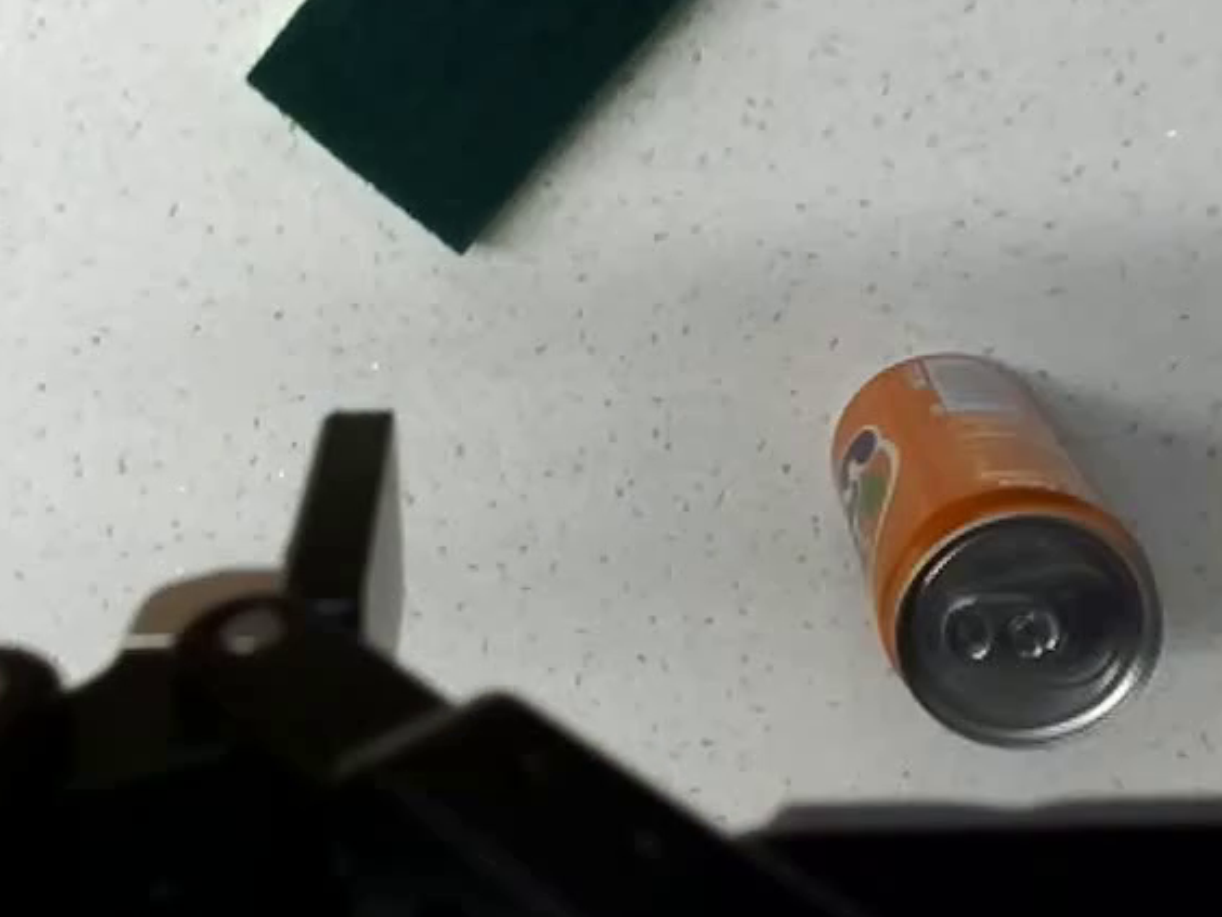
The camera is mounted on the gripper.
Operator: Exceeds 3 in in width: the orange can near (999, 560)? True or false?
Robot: false
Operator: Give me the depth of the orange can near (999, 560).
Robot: 323 mm
